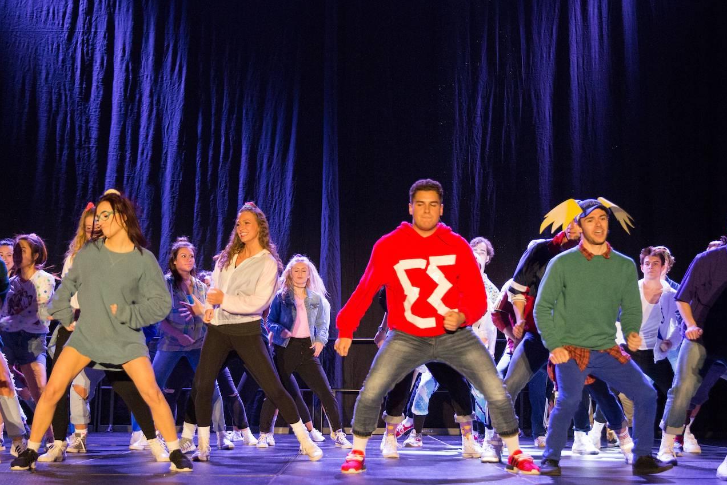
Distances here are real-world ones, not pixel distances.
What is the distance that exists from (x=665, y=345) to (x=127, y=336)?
4.72 m

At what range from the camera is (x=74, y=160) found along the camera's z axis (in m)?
9.93

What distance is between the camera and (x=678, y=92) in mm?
9691

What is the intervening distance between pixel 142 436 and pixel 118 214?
9.34 ft

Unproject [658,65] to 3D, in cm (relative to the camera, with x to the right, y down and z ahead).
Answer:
(341, -204, 973)

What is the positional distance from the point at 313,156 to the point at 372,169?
711mm

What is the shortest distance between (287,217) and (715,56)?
527 cm

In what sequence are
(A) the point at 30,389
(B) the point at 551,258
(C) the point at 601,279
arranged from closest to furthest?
(C) the point at 601,279 → (B) the point at 551,258 → (A) the point at 30,389

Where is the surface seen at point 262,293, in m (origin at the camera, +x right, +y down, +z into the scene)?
(-0.69, 0.35, 5.71)

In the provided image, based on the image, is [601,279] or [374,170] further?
[374,170]

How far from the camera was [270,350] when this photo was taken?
8.39 meters

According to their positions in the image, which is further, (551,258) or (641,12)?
(641,12)

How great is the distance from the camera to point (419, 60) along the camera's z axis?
32.3 feet

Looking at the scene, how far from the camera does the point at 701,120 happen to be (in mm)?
9652

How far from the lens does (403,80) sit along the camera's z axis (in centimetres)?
984

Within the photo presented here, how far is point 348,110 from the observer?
9.80m

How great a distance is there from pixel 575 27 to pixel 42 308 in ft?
22.5

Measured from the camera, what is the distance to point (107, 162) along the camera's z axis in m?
9.86

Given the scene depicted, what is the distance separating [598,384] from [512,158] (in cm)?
455

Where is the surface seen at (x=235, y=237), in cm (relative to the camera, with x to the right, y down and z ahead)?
(-91, -4, 594)

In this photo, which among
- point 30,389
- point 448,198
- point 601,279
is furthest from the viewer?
point 448,198

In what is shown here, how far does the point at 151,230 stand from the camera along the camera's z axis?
9.69 m
